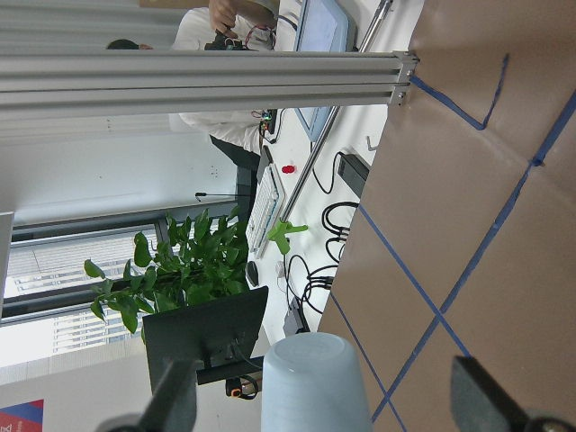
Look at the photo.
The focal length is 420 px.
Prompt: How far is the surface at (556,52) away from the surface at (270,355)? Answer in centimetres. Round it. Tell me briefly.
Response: It comes to 37cm.

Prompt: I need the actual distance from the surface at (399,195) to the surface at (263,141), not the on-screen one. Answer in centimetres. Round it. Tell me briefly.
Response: Just about 84cm.

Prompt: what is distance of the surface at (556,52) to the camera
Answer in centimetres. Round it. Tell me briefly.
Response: Somewhere near 38cm.

